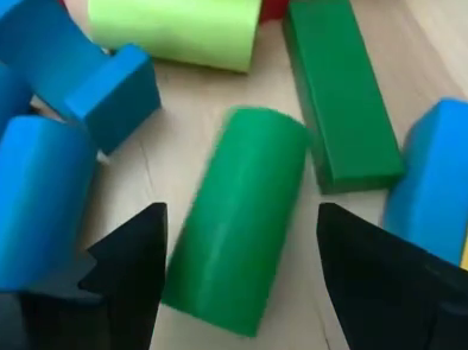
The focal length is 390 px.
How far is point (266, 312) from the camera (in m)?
0.12
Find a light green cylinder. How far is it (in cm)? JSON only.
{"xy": [175, 19], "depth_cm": 13.0}
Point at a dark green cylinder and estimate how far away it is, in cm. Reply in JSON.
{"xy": [236, 220], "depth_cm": 10.2}
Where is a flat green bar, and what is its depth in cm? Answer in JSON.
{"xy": [341, 94], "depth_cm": 13.0}
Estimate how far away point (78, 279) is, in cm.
6.3
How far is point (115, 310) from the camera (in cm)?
6.1
